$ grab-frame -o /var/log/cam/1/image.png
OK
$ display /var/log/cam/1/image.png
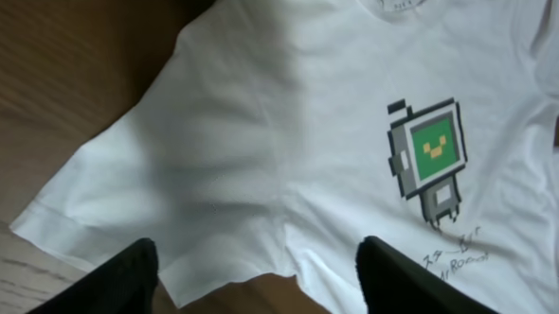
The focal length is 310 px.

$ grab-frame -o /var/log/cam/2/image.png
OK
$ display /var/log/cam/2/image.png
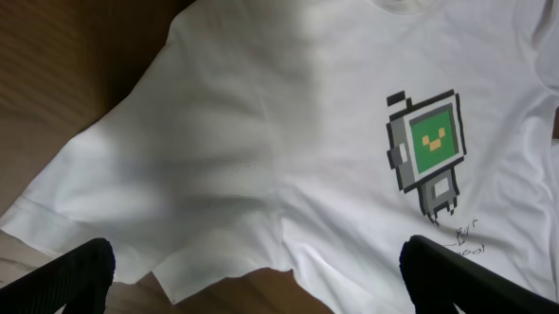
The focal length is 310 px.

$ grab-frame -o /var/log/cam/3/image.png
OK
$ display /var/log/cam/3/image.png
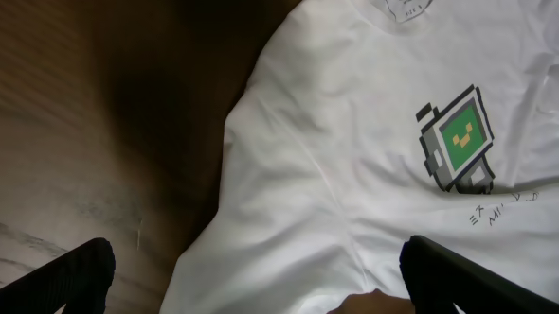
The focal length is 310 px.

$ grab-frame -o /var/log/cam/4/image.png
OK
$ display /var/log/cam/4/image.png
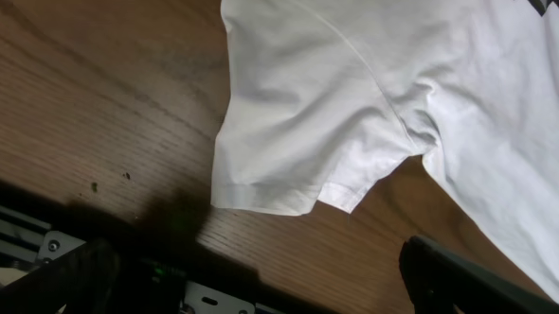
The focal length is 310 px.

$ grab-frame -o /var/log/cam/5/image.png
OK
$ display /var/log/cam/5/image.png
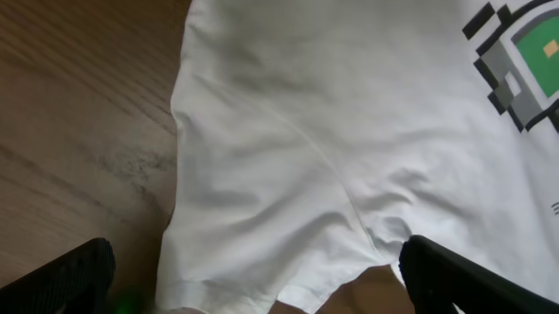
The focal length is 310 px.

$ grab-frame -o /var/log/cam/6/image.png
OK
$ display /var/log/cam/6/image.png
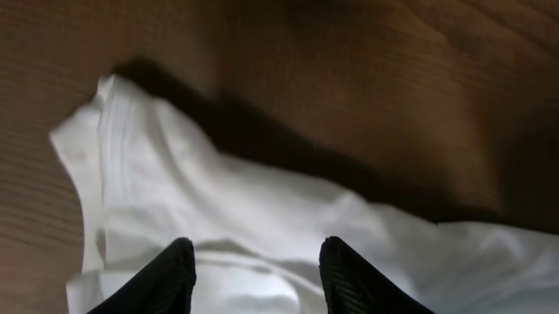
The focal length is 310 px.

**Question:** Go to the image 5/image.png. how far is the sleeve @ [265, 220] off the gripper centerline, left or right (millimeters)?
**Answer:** right by 6 mm

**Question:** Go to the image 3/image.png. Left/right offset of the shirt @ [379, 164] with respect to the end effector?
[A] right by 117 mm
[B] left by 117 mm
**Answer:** A

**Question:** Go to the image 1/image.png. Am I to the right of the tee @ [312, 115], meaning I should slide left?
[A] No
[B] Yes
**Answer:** A

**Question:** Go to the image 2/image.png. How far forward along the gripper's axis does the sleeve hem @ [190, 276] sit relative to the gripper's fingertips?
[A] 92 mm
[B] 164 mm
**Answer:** A

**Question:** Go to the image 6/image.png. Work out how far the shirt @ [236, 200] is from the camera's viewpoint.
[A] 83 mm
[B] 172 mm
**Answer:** B

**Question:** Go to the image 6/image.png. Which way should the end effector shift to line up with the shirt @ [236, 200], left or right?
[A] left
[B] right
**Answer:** A

